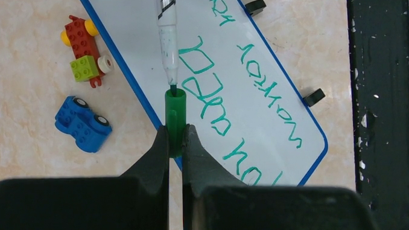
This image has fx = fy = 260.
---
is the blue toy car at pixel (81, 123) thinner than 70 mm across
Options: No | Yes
Yes
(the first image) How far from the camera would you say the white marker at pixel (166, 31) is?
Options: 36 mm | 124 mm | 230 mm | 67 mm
124 mm
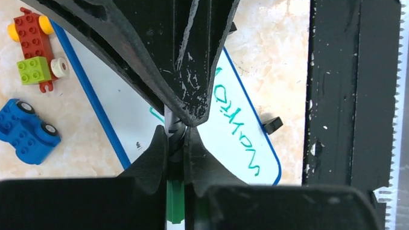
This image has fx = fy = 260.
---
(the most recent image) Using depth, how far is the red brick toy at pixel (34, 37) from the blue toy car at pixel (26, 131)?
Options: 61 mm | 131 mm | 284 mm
131 mm
